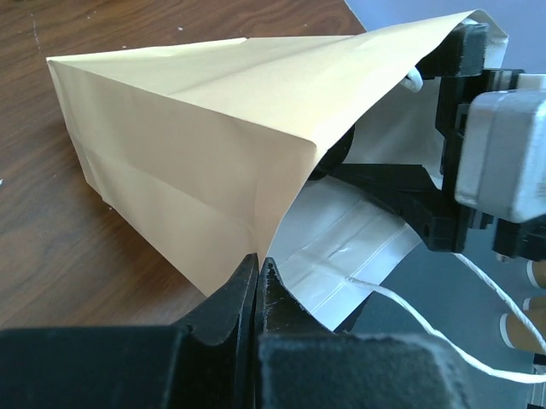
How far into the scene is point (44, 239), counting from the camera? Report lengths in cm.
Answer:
29.0 centimetres
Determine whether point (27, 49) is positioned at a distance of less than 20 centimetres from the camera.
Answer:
no
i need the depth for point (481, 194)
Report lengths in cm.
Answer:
12.1 centimetres
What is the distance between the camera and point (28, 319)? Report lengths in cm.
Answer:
27.1 centimetres
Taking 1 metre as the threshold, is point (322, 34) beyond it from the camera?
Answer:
no
